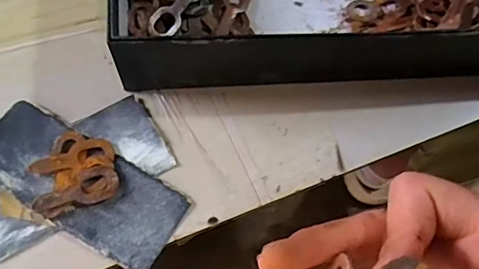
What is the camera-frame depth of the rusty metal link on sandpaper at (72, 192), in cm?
30.4
